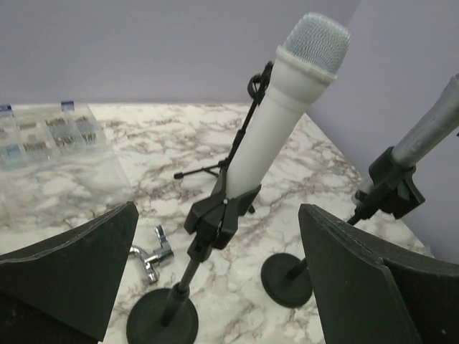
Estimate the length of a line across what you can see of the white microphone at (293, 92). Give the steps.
Real span ≈ 14.4 cm
Opposite edges: (255, 188), (325, 16)
Span in pixels = sqrt((325 - 255)^2 + (188 - 16)^2) = 186 px
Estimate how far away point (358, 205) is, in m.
0.39
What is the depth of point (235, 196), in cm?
25.7
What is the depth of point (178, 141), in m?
0.73
